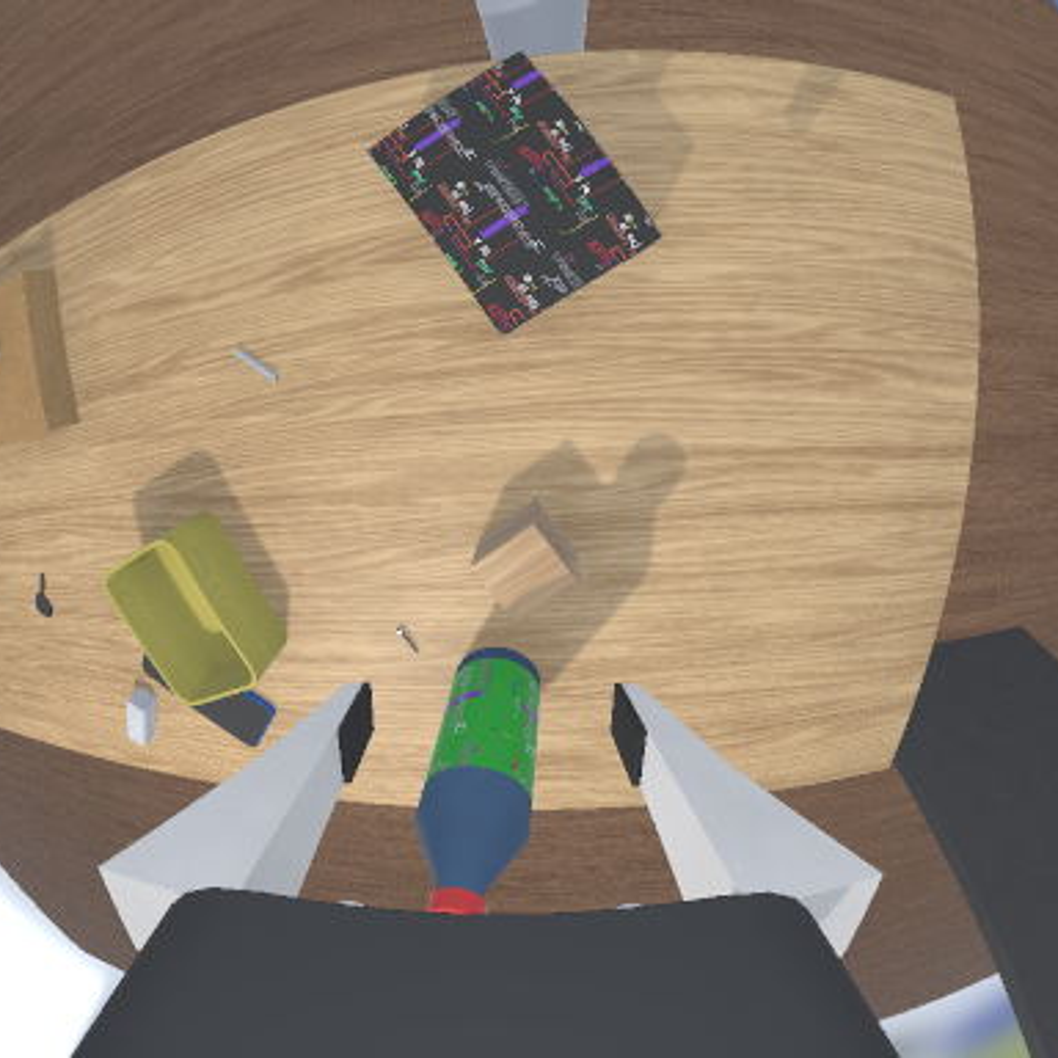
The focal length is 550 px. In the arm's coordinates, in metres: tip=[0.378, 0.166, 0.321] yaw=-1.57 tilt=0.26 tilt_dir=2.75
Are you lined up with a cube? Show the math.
Cube: at (527, 563)
Where the gripper would land: (529, 482)
Gap right in the picture ~ 0.002 m
Gap up in the picture ~ -0.037 m
Picture right, in the arm's axes = (cos(yaw), sin(yaw)) = (cos(-1.57), sin(-1.57)) = (0.001, -1.000)
Picture up, in the arm's axes = (-sin(yaw), cos(yaw)) = (1.000, 0.001)
Move = gap right * picture right + gap up * picture up = 0.002 * (0.001, -1.000) + (-0.037) * (1.000, 0.001) = (-0.037, -0.002) m
New position = tip + move = (0.378, 0.166) + (-0.037, -0.002) = (0.341, 0.164) m
Length of the move = sqrt((-0.037)**2 + (-0.002)**2) = 0.037 m
Lined up (within 0.02 m)? 0.037 >= 0.02, so no
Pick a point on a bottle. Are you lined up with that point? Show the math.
Bottle: at (480, 778)
Where the gripper would land: (529, 482)
Gap right in the picture ~ -0.015 m
Gap up in the picture ~ -0.132 m
Picture right, in the arm's axes = (cos(yaw), sin(yaw)) = (cos(-1.57), sin(-1.57)) = (0.001, -1.000)
Picture up, in the arm's axes = (-sin(yaw), cos(yaw)) = (1.000, 0.001)
Move = gap right * picture right + gap up * picture up = -0.015 * (0.001, -1.000) + (-0.132) * (1.000, 0.001) = (-0.132, 0.015) m
New position = tip + move = (0.378, 0.166) + (-0.132, 0.015) = (0.246, 0.181) m
Length of the move = sqrt((-0.132)**2 + 0.015**2) = 0.133 m
Lined up (within 0.02 m)? 0.133 >= 0.02, so no
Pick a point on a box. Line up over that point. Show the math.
Box: at (513, 191)
Where the gripper would land: (529, 482)
Gap right in the picture ~ -0.007 m
Gap up in the picture ~ 0.174 m
Picture right, in the arm's axes = (cos(yaw), sin(yaw)) = (cos(-1.57), sin(-1.57)) = (0.001, -1.000)
Picture up, in the arm's axes = (-sin(yaw), cos(yaw)) = (1.000, 0.001)
Move = gap right * picture right + gap up * picture up = -0.007 * (0.001, -1.000) + 0.174 * (1.000, 0.001) = (0.174, 0.007) m
New position = tip + move = (0.378, 0.166) + (0.174, 0.007) = (0.552, 0.173) m
Length of the move = sqrt(0.174**2 + 0.007**2) = 0.174 m
Lined up to begin with (within 0.02 m)? 0.174 >= 0.02, so no
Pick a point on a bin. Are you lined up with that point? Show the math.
Bin: at (185, 621)
Where the gripper would land: (529, 482)
Gap right in the picture ~ -0.303 m
Gap up in the picture ~ -0.137 m
Picture right, in the arm's axes = (cos(yaw), sin(yaw)) = (cos(-1.57), sin(-1.57)) = (0.001, -1.000)
Picture up, in the arm's axes = (-sin(yaw), cos(yaw)) = (1.000, 0.001)
Move = gap right * picture right + gap up * picture up = -0.303 * (0.001, -1.000) + (-0.137) * (1.000, 0.001) = (-0.137, 0.303) m
New position = tip + move = (0.378, 0.166) + (-0.137, 0.303) = (0.241, 0.469) m
Length of the move = sqrt((-0.137)**2 + 0.303**2) = 0.333 m
Lined up (within 0.02 m)? 0.333 >= 0.02, so no
